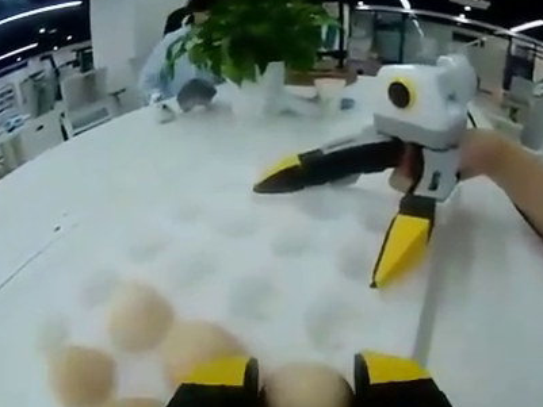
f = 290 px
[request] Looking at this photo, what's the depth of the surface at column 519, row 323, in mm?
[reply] 134 millimeters
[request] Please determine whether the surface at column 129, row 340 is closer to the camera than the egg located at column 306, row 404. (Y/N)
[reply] N
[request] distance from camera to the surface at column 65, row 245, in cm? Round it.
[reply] 27 centimeters
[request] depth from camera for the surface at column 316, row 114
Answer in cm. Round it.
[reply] 63 centimeters
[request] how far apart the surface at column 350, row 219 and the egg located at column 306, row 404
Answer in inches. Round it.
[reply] 7 inches
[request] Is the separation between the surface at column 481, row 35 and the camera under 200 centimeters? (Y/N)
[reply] N
